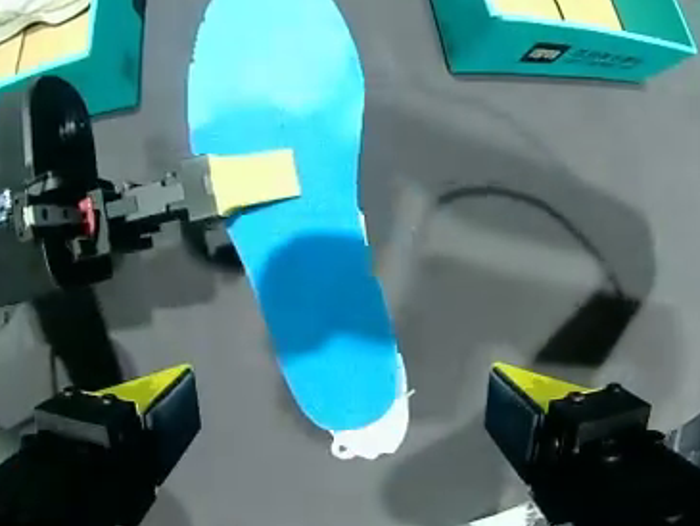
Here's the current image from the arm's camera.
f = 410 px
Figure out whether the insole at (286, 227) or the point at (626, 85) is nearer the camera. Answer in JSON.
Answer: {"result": "insole at (286, 227)"}
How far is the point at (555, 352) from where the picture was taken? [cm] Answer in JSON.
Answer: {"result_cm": 48.7}
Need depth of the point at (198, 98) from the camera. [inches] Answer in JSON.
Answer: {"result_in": 6.9}
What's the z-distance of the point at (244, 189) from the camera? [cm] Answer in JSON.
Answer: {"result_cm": 16.5}
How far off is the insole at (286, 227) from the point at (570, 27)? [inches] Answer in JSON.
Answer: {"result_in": 15.4}
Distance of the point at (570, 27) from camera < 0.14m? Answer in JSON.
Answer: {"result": false}
